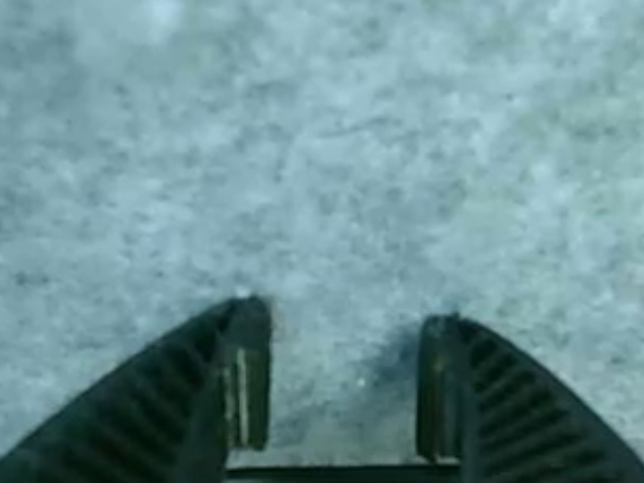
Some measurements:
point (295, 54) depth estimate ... 3.8 inches.
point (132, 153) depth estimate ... 4.1 inches.
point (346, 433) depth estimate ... 5.2 inches.
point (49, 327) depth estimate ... 4.7 inches.
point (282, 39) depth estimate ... 3.8 inches.
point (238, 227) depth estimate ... 4.3 inches.
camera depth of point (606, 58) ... 3.8 inches.
